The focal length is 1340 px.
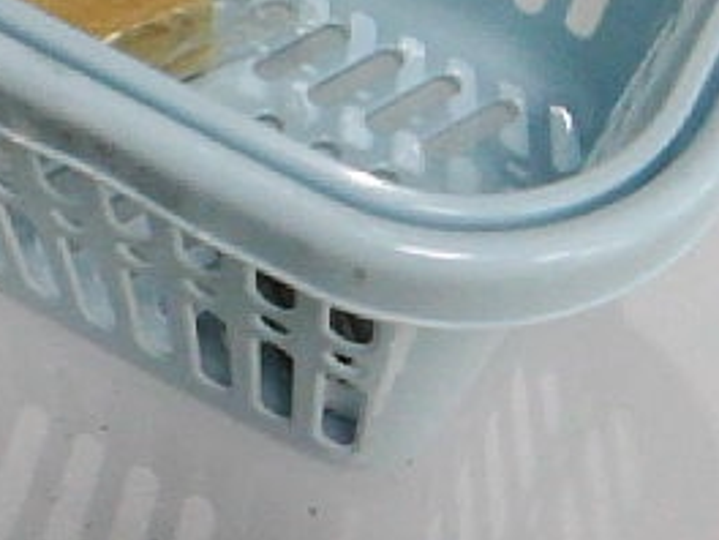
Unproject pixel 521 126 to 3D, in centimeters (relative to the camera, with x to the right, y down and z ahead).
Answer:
(5.5, -4.8, 46.0)

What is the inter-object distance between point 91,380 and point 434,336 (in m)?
0.153

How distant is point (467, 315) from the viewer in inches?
9.09

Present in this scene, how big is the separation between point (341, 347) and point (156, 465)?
0.112 meters

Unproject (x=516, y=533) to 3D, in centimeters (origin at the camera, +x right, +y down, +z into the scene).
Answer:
(4.6, 7.7, 39.6)

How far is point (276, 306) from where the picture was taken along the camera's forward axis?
1.007 ft

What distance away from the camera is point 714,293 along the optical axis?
442 mm

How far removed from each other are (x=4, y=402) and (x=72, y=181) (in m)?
0.109

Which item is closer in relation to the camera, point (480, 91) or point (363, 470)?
point (363, 470)

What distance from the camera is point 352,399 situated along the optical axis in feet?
1.183

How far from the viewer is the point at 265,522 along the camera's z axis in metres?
0.389

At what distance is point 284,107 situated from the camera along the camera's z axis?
0.454 m

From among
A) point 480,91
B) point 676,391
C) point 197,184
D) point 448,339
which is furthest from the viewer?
point 480,91

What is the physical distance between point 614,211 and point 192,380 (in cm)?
19.0

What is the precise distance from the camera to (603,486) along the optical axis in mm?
405

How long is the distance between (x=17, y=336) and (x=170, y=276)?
10.9 cm

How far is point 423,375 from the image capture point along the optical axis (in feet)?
1.033

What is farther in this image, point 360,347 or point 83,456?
point 83,456

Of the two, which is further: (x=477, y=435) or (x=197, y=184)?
(x=477, y=435)

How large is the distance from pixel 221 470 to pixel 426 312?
181mm

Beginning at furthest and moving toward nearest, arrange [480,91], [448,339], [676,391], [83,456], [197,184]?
1. [480,91]
2. [676,391]
3. [83,456]
4. [448,339]
5. [197,184]

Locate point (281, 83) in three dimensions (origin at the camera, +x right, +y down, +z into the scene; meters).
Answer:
(-0.027, -0.064, 0.459)

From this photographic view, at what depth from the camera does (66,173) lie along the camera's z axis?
12.54 inches
